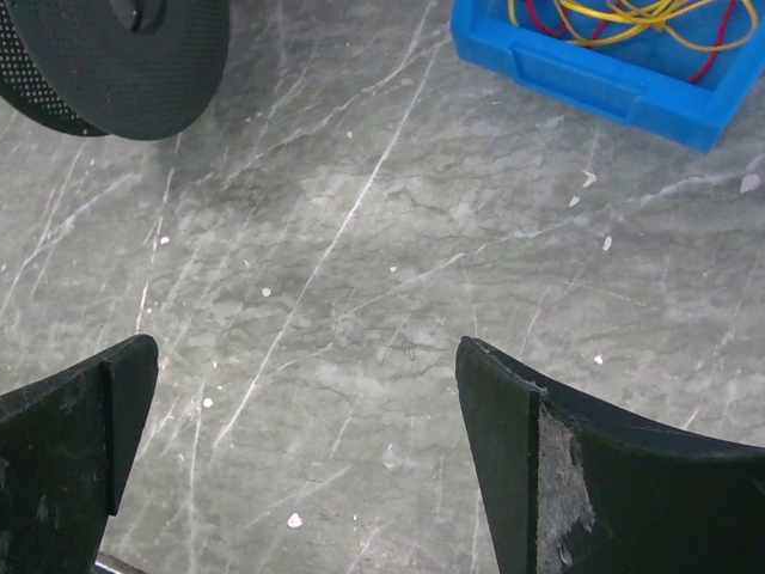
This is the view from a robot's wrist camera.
The distance separating the black perforated spool seen at (138, 80) from the fingertips is 295 mm.
Lining my fingers up with the blue bin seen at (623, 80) takes a sideways move of 156 mm right.
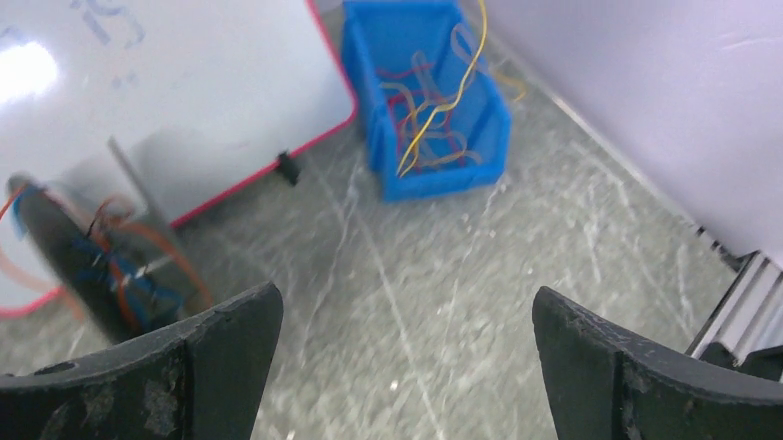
The distance separating the whiteboard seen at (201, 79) from the fingertips is 405 mm.
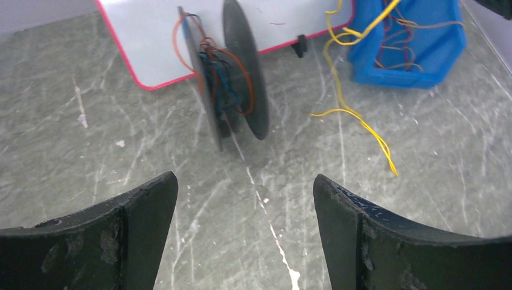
The distance separating the whiteboard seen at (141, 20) from the fingertips is 367 mm.
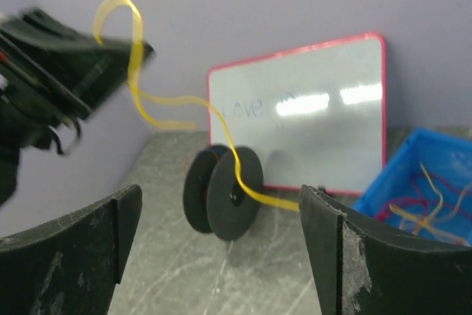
The distance separating the spool seen at (205, 161) from the fingertips is 435 mm.
